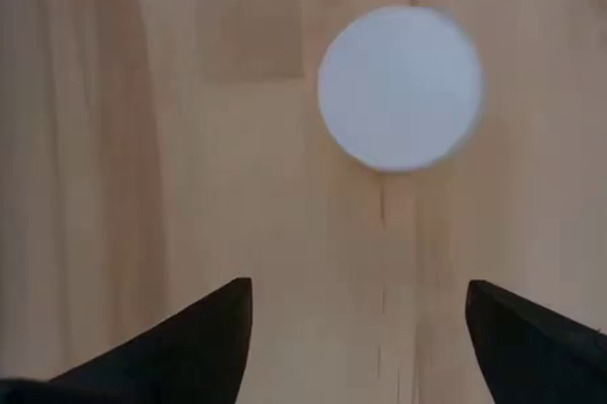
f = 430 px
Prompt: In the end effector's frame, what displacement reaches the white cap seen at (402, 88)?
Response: right 0.4 in, up 2.0 in, forward 0.9 in

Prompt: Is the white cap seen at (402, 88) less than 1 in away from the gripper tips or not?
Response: no

